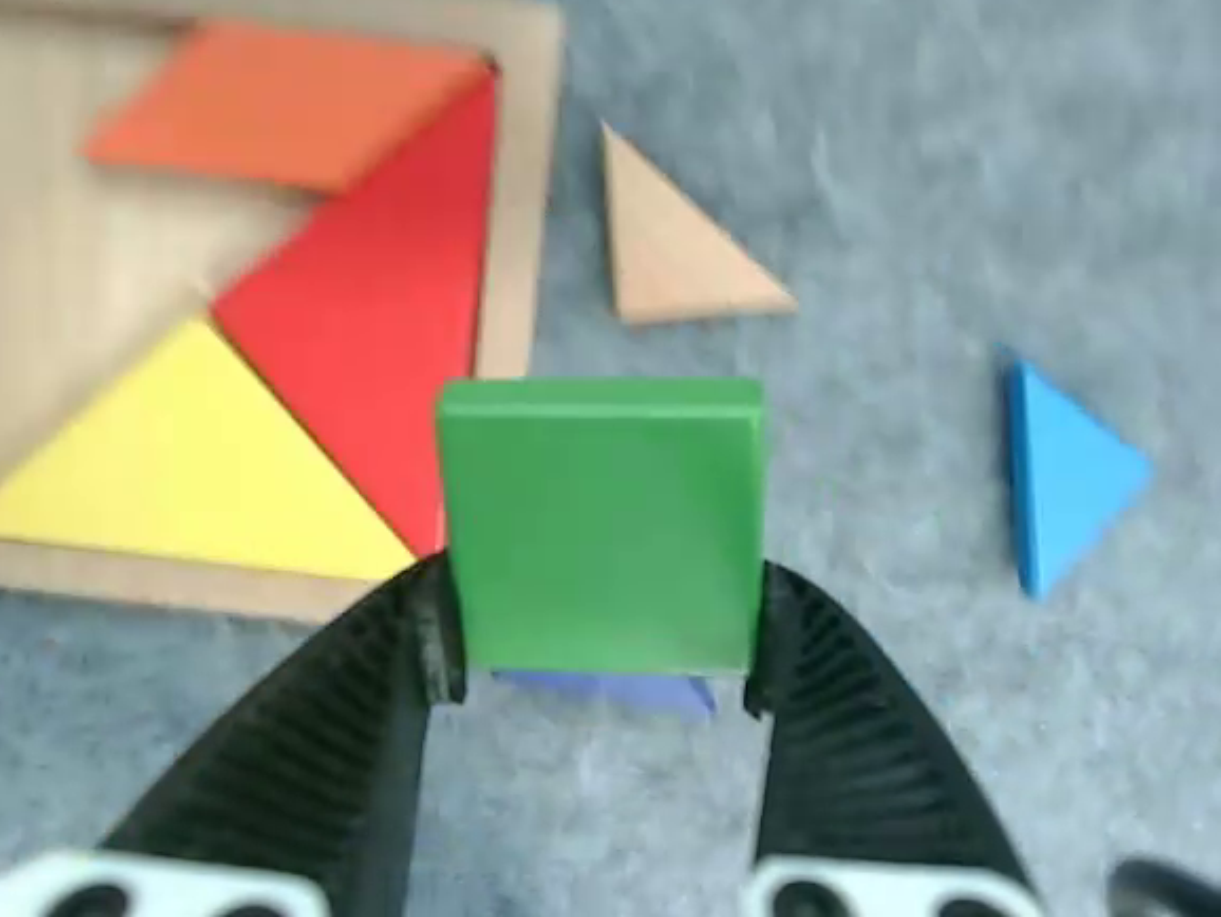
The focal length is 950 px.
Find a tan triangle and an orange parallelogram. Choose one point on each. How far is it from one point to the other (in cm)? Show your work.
Tan triangle: at (683, 244), depth ≈ 17.3 cm
Orange parallelogram: at (282, 104), depth ≈ 16.6 cm
Gap across the image ≈ 7.4 cm
Depth gap = 17.3 − 16.6 = 0.7 cm
Distance = √(gap across the image² + depth gap²) = √(7.4² + 0.7²) = 7.4 cm
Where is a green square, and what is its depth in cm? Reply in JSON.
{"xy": [603, 520], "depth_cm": 10.5}
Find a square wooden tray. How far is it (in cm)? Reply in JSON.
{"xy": [527, 199], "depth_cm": 17.2}
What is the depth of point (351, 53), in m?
0.165
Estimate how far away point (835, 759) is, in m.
0.089
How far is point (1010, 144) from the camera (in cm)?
17.7
